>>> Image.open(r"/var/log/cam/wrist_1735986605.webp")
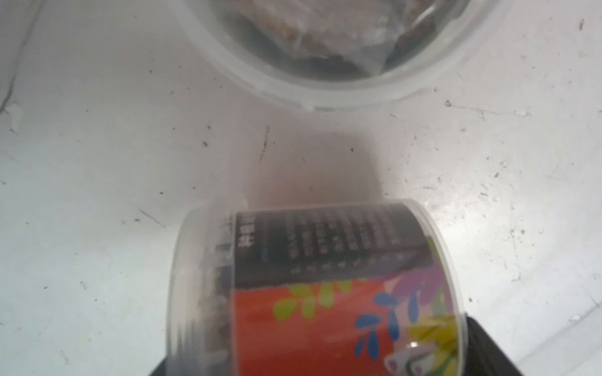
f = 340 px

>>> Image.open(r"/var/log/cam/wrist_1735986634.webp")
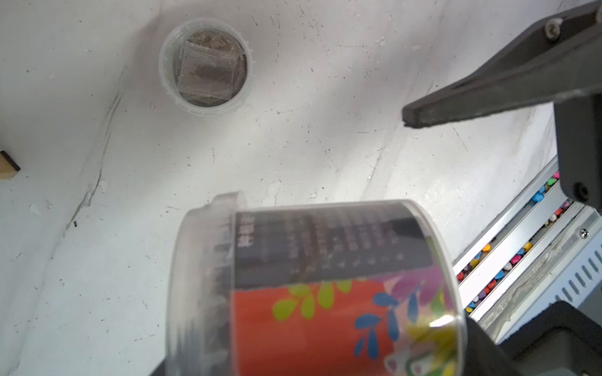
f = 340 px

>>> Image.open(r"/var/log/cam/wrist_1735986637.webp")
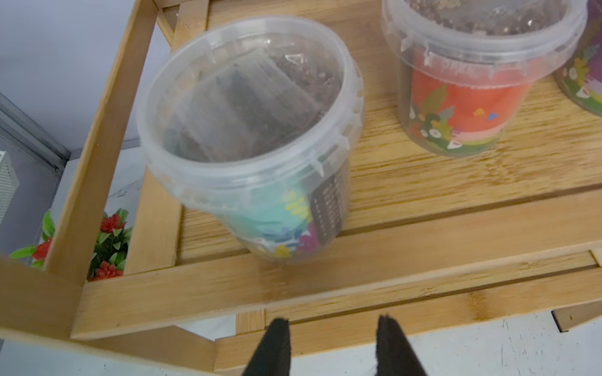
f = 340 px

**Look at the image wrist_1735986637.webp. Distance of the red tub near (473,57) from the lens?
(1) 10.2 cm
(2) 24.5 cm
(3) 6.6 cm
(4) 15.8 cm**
(1) 10.2 cm

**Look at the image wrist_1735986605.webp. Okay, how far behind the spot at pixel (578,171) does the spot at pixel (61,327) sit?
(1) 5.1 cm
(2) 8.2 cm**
(1) 5.1 cm

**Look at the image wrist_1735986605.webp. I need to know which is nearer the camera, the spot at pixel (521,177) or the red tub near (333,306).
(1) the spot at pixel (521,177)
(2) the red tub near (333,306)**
(2) the red tub near (333,306)

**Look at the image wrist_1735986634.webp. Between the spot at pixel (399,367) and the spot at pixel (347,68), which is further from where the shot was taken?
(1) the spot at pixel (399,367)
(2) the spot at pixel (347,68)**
(2) the spot at pixel (347,68)

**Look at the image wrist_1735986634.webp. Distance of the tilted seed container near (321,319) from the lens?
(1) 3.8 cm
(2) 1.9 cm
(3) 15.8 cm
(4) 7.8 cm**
(4) 7.8 cm

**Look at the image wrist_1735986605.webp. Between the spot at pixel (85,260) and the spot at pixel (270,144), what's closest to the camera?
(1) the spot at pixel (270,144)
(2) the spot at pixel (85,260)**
(1) the spot at pixel (270,144)

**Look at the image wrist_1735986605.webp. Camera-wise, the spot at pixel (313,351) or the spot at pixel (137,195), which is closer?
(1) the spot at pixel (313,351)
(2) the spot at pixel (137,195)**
(1) the spot at pixel (313,351)

